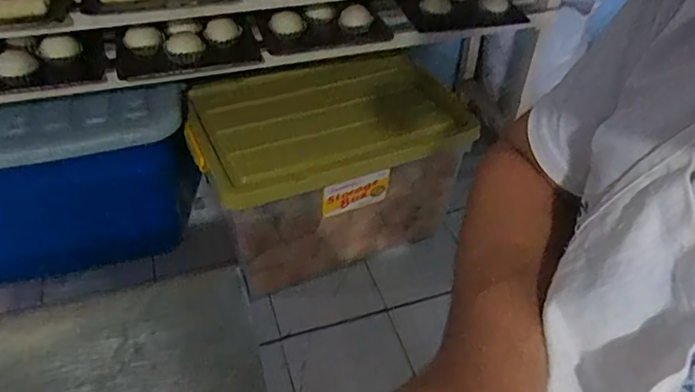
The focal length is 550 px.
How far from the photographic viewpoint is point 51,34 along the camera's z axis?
116.7 centimetres

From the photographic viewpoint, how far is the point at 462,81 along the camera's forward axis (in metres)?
2.08

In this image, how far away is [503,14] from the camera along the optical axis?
1.49 meters

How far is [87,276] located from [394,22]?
1.14 metres

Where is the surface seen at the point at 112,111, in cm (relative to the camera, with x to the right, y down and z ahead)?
(-56.8, -20.3, 132.5)

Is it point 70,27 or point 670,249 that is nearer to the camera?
point 670,249

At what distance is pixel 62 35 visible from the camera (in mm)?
1173

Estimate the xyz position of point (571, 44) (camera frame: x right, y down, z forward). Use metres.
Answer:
(0.733, -0.495, 1.794)

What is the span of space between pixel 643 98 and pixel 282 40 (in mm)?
1174

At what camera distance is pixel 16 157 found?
1222 millimetres

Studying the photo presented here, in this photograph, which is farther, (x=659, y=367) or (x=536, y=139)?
(x=536, y=139)

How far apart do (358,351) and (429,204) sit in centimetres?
48.1

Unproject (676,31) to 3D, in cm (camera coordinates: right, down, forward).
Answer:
(14.8, -7.4, 24.7)

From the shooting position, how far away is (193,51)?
1330 millimetres

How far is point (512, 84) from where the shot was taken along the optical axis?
1.95 m

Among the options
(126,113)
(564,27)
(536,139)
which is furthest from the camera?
(564,27)

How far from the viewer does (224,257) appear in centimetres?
167.3

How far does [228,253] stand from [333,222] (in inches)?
15.49

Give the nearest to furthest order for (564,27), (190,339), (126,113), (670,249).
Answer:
(670,249) → (190,339) → (126,113) → (564,27)

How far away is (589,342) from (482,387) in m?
0.06

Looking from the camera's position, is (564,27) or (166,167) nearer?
(166,167)

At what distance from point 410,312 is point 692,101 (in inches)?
53.96

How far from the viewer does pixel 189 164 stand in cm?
161.1
